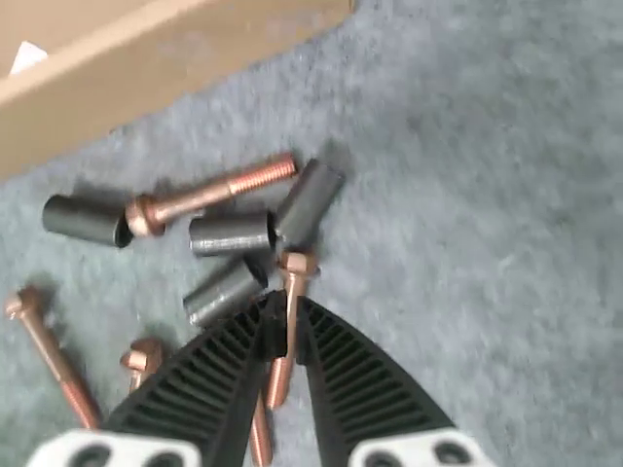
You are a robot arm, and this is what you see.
| true width of the black cylindrical metal sleeve near (79, 218) (centimeters) | 1.7 |
